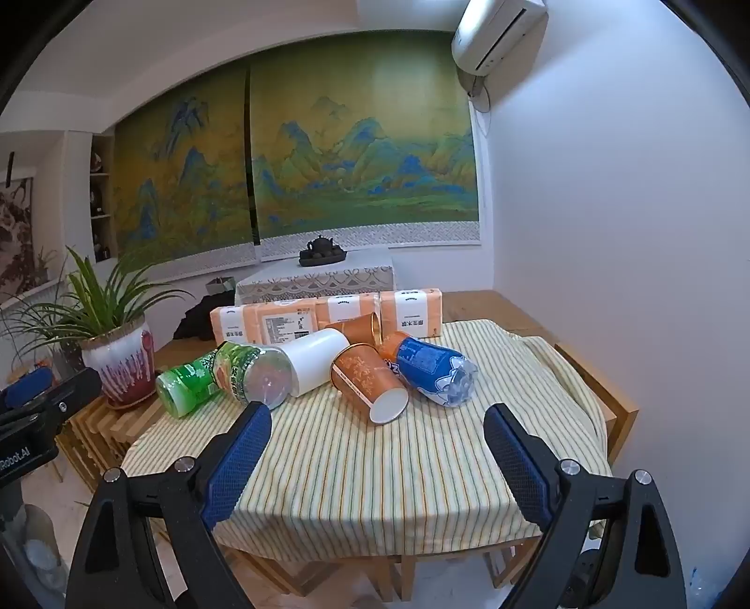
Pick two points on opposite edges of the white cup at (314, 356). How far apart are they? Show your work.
Actual size ~ 6.9 cm
Edge pixels: (307, 335), (324, 382)
Apparent size = sqrt((324 - 307)**2 + (382 - 335)**2) = 50 px
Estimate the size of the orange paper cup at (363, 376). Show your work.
Actual size ~ 10.2 cm
Edge pixels: (340, 352), (399, 413)
Apparent size = sqrt((399 - 340)**2 + (413 - 352)**2) = 85 px
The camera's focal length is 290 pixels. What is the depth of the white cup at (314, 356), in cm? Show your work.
Depth = focal length * actual size / apparent size = 290 * 6.9 / 50 = 40.0 cm
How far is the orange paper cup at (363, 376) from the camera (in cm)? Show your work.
Depth = focal length * actual size / apparent size = 290 * 10.2 / 85 = 34.8 cm
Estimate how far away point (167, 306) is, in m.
1.926
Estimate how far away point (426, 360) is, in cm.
33.7
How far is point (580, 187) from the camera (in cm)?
79.6
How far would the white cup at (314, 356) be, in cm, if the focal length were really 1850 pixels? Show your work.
Depth = focal length * actual size / apparent size = 1850 * 6.9 / 50 = 255.3 cm
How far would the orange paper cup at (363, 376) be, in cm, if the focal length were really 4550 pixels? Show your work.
Depth = focal length * actual size / apparent size = 4550 * 10.2 / 85 = 546.0 cm
